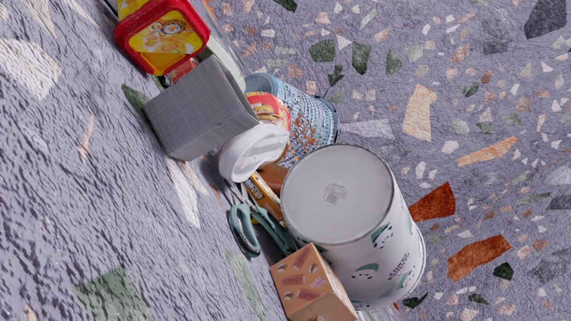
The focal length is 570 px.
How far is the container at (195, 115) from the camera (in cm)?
73.2
